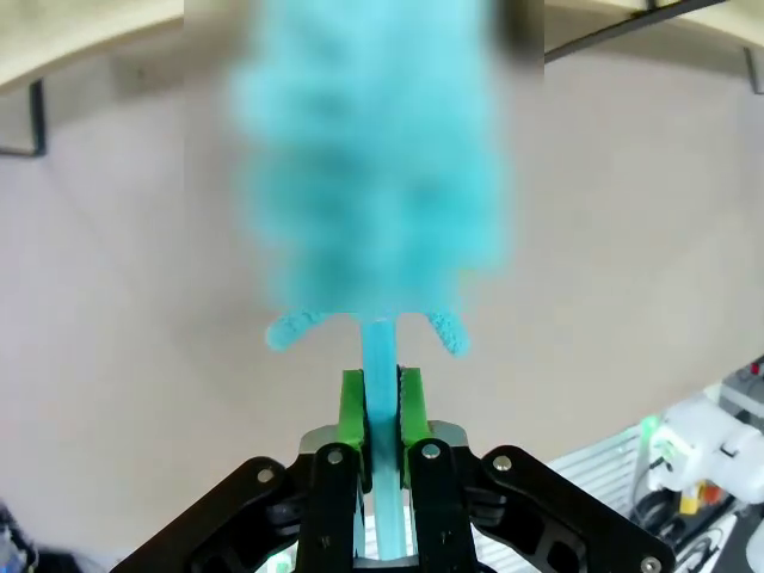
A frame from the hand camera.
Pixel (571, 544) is 10.7 inches above the floor.
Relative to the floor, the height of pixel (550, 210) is 0.0 inches.
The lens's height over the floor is 12.7 inches.
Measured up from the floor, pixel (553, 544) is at 10.5 inches.
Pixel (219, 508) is 9.7 inches above the floor.
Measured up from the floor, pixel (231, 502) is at 9.7 inches.
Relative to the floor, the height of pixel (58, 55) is 6.3 inches.
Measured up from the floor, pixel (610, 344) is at 0.0 inches.
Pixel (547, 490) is 10.1 inches above the floor.
